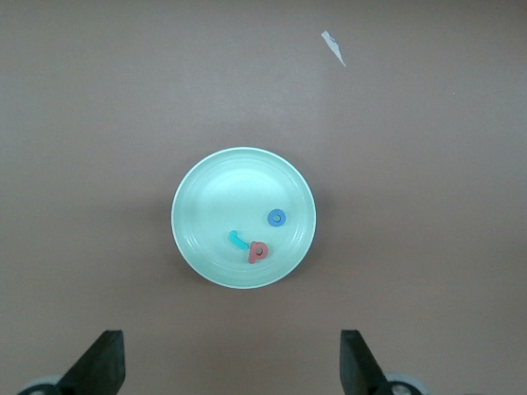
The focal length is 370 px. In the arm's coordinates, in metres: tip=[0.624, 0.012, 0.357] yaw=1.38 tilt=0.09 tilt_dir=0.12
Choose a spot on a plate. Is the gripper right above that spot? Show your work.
Plate: at (244, 213)
Going straight down, the gripper lands at: (241, 198)
Error right in the image: about 0.003 m
Error up in the image: about -0.023 m
Image right, in the arm's axes = (cos(yaw), sin(yaw)) = (cos(1.38), sin(1.38)) = (0.190, 0.982)
Image up, in the arm's axes = (-sin(yaw), cos(yaw)) = (-0.982, 0.190)
Move = error right * image right + error up * image up = 0.003 * (0.190, 0.982) + (-0.023) * (-0.982, 0.190) = (0.023, -0.001) m
Target = tip + move = (0.624, 0.012) + (0.023, -0.001) = (0.647, 0.011) m
Length of the move = sqrt(0.023^2 + (-0.001)^2) = 0.023 m
Lined up (within 0.02 m)? 0.023 >= 0.02, so no
